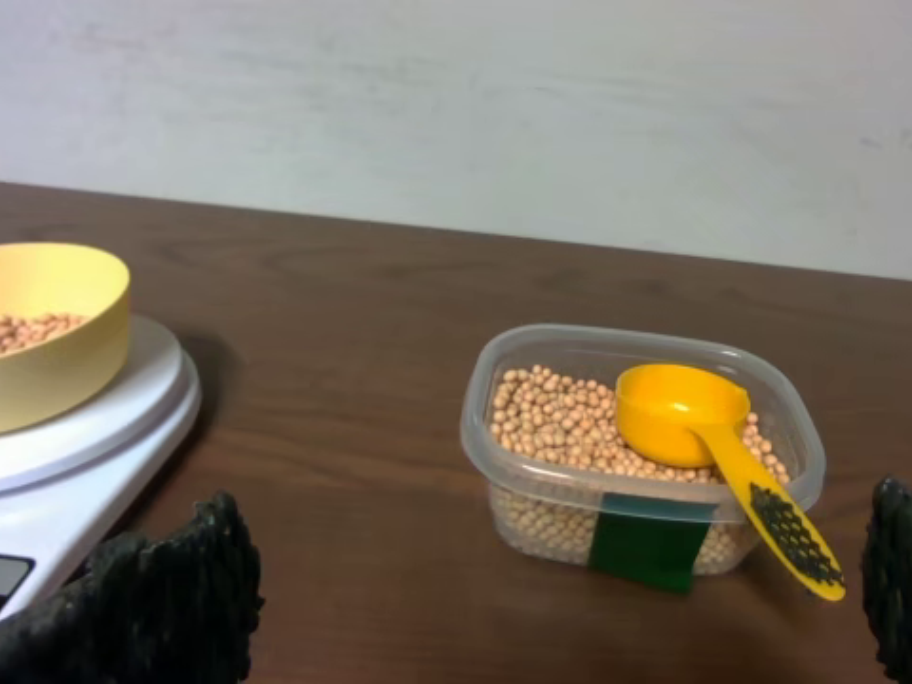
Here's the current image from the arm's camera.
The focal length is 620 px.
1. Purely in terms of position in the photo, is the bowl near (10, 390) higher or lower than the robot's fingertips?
Higher.
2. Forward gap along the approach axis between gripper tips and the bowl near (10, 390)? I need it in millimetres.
147mm.
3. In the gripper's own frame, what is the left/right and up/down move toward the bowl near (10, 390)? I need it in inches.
8.8in left and 2.1in down.
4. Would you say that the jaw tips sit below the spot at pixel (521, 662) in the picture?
No.
